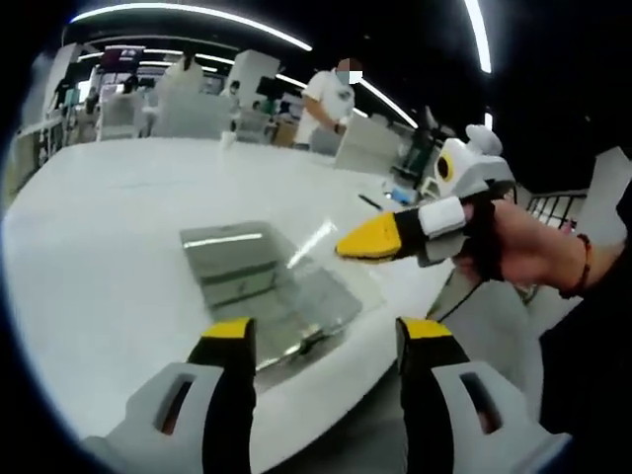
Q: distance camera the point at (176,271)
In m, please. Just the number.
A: 0.237
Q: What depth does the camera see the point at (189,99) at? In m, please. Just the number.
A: 0.837
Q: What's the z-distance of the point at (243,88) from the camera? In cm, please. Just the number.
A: 379.4
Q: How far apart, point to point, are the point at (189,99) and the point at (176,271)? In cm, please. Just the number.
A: 114.9
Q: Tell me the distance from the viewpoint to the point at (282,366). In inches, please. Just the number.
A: 7.5
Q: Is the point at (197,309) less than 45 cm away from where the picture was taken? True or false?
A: true
